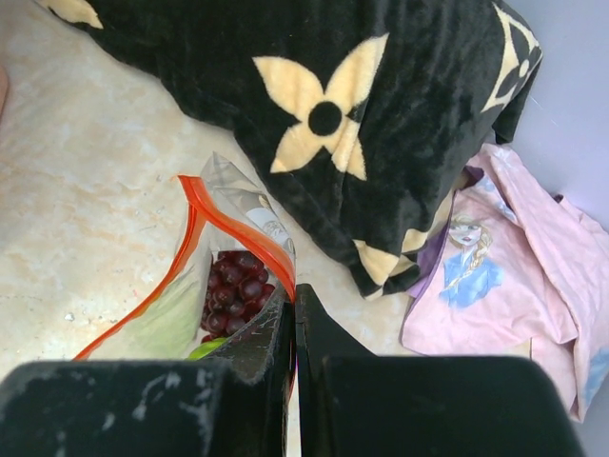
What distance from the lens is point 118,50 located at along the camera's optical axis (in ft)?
1.336

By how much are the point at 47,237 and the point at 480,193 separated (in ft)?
1.742

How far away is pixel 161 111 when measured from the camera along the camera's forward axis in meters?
0.451

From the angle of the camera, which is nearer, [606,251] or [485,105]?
[485,105]

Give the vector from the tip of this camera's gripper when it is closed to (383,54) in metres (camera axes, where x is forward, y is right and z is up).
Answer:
(0.186, 0.075, 0.180)

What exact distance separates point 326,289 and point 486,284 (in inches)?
8.25

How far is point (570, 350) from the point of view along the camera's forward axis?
0.526 m

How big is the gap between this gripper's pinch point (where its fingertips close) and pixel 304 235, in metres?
0.323

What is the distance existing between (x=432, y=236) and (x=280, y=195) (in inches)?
8.92

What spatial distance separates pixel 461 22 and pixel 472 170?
21.1 centimetres

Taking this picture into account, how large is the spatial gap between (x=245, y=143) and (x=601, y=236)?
566 mm

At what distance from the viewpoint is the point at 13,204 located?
389 millimetres

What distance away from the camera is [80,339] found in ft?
1.261

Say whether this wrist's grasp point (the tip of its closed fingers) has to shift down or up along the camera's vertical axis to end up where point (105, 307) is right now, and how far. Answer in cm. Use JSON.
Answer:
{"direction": "down", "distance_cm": 6.0}

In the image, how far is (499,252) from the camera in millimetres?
499

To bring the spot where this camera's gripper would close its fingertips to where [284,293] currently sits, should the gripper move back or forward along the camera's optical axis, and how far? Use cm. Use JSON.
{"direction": "back", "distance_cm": 2.9}

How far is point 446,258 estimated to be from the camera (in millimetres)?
483

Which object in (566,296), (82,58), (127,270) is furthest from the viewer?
(566,296)

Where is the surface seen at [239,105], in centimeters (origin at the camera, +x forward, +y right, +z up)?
(39.6, -6.9, 13.4)

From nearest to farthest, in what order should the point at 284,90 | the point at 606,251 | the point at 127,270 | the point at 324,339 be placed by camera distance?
the point at 324,339
the point at 284,90
the point at 127,270
the point at 606,251

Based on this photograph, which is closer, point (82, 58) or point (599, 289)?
point (82, 58)

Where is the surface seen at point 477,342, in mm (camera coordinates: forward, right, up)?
(507, 237, -151)

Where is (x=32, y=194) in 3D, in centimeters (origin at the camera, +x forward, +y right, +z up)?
(39.6, -29.2, 4.0)

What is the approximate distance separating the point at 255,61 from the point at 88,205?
0.242 meters

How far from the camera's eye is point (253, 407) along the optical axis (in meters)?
0.044

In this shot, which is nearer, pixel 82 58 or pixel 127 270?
pixel 127 270

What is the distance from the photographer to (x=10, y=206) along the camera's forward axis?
1.274 feet
